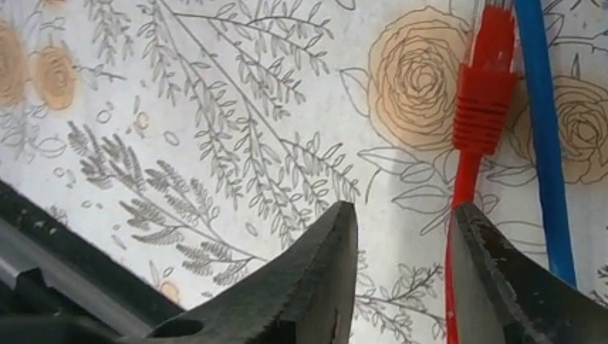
**Is the gap between the camera and the spot at (108, 302) smaller than 10 centimeters?
1. Yes 2. No**
2. No

**Range to the spot at (424, 30)?
1. 8.4 centimeters 2. 16.1 centimeters**
2. 16.1 centimeters

**Measured from the camera, is the spot at (485, 161) farther than the spot at (341, 110)?
1. No 2. Yes**
1. No

**I'd like the distance from the camera to the spot at (607, 151).
1. 48.0 centimeters 2. 25.5 centimeters 3. 13.6 centimeters**
3. 13.6 centimeters

